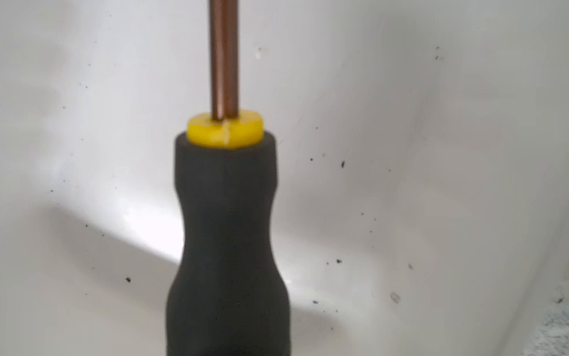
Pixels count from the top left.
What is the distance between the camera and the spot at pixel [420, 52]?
5.5 inches
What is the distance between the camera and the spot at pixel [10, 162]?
5.6 inches
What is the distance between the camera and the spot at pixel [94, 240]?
6.4 inches
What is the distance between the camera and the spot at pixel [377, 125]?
5.8 inches
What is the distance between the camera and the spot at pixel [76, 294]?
6.3 inches
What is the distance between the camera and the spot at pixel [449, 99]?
5.5 inches
